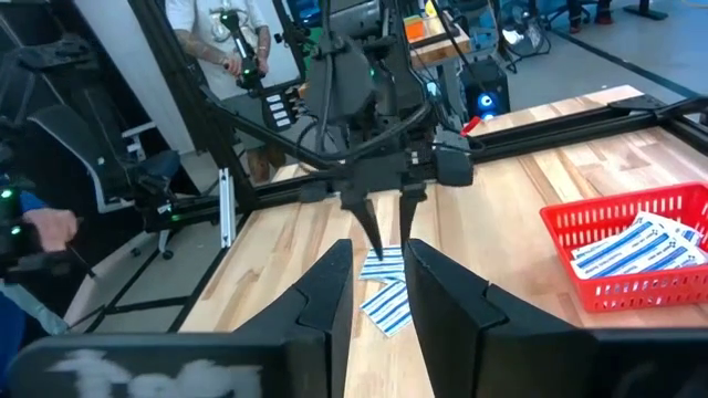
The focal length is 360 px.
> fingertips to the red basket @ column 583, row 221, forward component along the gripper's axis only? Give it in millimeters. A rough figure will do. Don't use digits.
two hundred sixty-two millimetres
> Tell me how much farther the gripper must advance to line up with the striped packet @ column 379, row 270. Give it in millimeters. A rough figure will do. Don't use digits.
three hundred twenty-two millimetres
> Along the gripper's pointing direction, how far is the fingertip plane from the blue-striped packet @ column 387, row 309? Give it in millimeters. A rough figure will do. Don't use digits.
two hundred fifty-three millimetres
